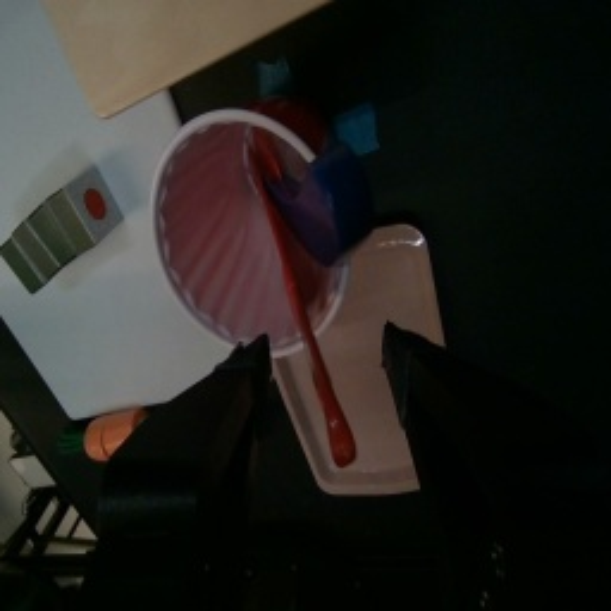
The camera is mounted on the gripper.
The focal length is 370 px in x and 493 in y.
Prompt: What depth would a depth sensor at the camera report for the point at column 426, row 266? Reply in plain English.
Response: The camera sees the point at column 426, row 266 at a depth of 0.261 metres.

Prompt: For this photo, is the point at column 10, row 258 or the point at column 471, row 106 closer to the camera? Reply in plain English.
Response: Of the point at column 10, row 258 and the point at column 471, row 106, the one in front from the camera's view is the point at column 471, row 106.

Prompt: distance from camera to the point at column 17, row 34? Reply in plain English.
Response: In camera coordinates, the point at column 17, row 34 has a depth of 0.252 metres.

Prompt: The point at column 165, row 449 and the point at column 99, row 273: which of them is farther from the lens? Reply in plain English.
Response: As for the point at column 165, row 449 and the point at column 99, row 273, the farther away is the point at column 99, row 273.

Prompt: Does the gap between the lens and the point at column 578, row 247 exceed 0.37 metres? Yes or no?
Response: No

